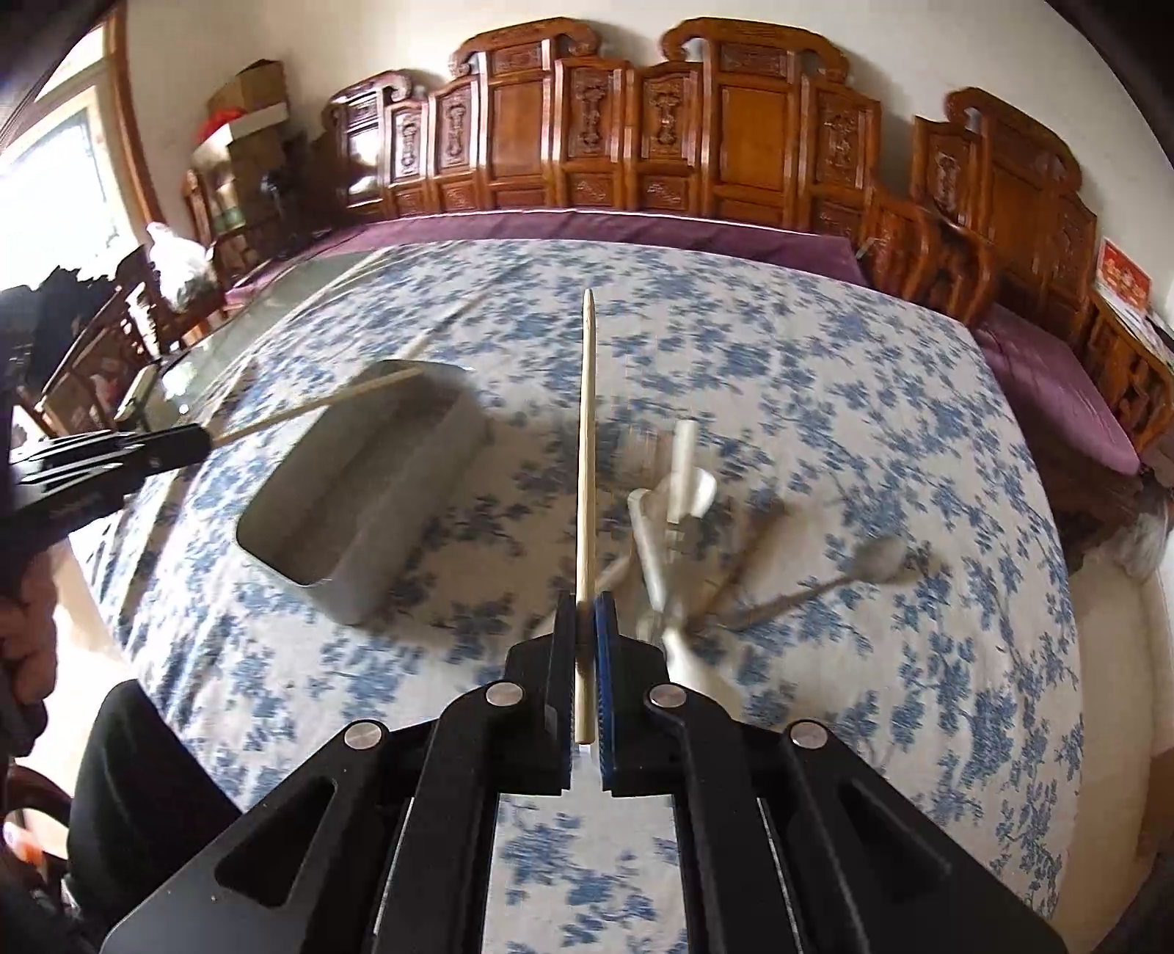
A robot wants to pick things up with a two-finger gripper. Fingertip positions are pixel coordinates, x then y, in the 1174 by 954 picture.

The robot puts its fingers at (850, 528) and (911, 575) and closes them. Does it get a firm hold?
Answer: Yes

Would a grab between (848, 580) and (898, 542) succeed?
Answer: No

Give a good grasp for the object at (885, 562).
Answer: [[860, 525], [890, 597]]

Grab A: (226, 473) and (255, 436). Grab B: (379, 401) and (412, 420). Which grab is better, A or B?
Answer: A

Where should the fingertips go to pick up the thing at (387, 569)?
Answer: [[200, 491], [269, 436]]

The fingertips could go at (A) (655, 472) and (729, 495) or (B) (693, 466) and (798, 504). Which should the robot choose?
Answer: A

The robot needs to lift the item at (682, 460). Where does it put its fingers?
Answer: [[624, 492], [711, 535]]

